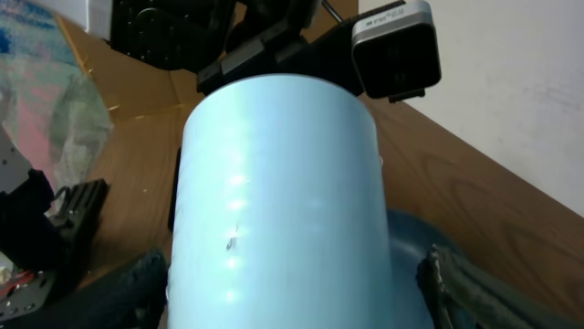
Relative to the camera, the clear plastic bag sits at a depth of 881 millimetres.
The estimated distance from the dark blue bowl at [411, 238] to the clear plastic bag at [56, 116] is 1020 millimetres.
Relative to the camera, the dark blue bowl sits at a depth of 388 millimetres.
